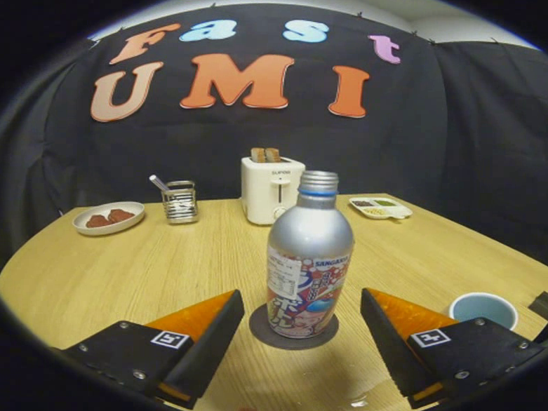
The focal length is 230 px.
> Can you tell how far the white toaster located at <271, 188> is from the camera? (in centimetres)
46.5 cm
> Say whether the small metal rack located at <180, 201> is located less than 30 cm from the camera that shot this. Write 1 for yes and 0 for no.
0
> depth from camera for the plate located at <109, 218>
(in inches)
17.8 in
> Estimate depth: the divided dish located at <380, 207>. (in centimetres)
57.5 cm
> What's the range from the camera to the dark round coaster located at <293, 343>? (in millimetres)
182 mm
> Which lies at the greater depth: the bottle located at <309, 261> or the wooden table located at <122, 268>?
the wooden table
